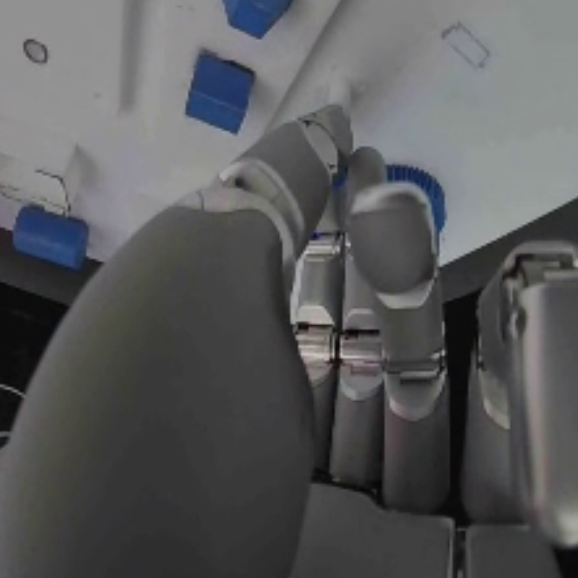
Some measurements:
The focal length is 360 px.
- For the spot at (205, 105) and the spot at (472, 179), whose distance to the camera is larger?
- the spot at (472, 179)
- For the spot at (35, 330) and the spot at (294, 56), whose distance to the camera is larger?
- the spot at (35, 330)
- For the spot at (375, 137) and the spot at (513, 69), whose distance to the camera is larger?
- the spot at (375, 137)
